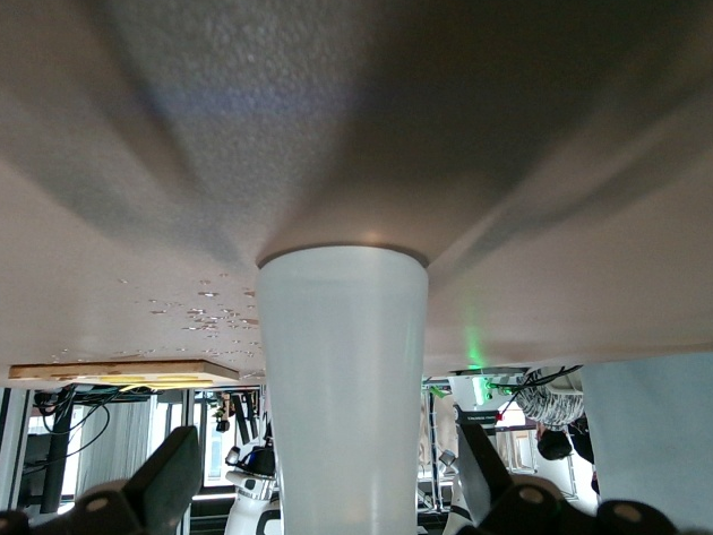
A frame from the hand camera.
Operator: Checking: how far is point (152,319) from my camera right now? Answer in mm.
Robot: 287 millimetres
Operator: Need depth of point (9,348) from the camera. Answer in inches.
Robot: 15.6 inches
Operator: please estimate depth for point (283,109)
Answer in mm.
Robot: 81 millimetres
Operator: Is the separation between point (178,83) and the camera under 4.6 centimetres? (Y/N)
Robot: N
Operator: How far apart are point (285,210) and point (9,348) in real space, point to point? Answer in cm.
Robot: 41.1 centimetres
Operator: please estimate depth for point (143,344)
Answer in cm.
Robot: 40.7 centimetres
